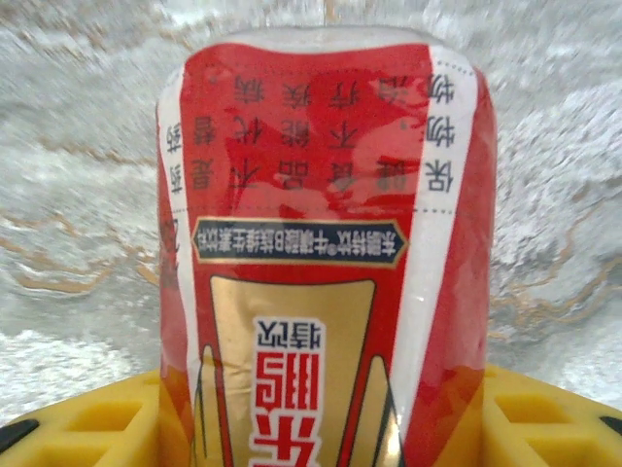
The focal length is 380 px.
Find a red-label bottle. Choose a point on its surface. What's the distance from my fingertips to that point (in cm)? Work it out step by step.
Where the fingertips would meet: pixel (316, 377), depth ≈ 9.3 cm
Red-label bottle: pixel (321, 224), depth ≈ 5.8 cm
Forward = object depth - fingertip depth = 5.8 - 9.3 = -3.5 cm
Right of the fingertips ≈ 0.0 cm
Down from the fingertips ≈ -3.7 cm
Distance = √(forward² + right² + down²) = √((-3.5)² + 0.0² + (-3.7)²) = 5.1 cm
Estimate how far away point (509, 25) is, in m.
0.151
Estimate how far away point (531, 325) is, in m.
0.131
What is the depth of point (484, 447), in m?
0.064
